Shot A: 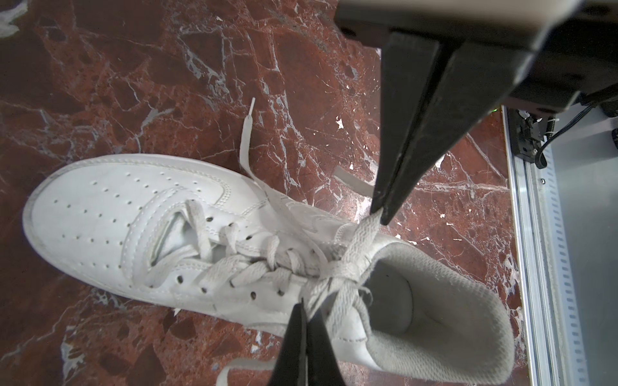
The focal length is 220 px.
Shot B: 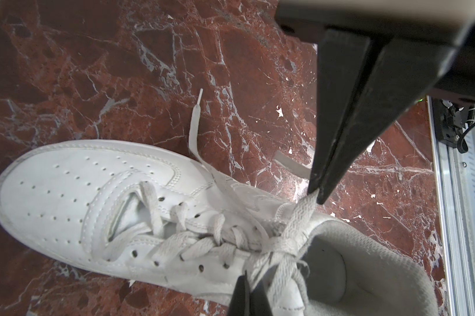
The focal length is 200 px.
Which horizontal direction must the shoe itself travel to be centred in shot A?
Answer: Right
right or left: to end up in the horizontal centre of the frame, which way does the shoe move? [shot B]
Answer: Right
